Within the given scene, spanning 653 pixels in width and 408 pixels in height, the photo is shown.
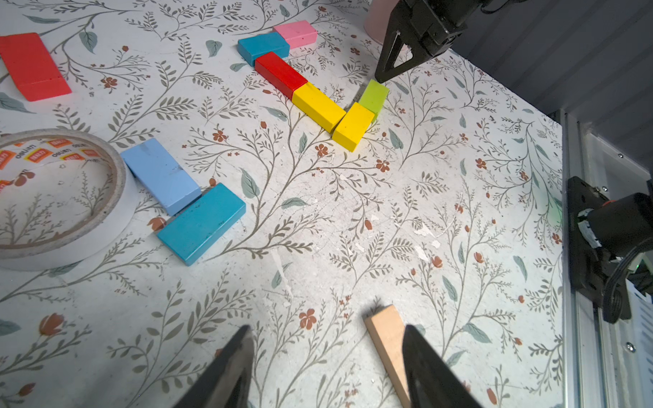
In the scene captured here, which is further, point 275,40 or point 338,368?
point 275,40

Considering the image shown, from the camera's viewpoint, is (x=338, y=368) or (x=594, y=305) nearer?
(x=338, y=368)

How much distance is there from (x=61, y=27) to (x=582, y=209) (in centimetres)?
67.0

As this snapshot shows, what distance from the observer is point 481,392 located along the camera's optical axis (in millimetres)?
203

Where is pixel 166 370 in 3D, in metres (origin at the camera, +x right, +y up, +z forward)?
(-0.100, -0.098, 0.152)

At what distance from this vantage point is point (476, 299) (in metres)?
0.241

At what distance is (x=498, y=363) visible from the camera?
0.218 meters

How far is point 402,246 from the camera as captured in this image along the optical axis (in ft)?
0.800

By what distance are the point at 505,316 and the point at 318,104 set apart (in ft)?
0.944

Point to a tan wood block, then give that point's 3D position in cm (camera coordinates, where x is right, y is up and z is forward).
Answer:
(387, 337), at (4.7, -9.6, 18.7)

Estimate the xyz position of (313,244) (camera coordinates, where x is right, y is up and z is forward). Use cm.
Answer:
(-1.2, -3.4, 21.6)

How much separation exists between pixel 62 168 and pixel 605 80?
0.795 metres

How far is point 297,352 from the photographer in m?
0.177

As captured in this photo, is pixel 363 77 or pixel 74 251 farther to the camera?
pixel 363 77

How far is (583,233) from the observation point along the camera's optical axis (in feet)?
1.049

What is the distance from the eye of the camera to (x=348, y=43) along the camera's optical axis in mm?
383

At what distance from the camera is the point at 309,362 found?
177 millimetres

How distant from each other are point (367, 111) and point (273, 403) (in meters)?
0.282
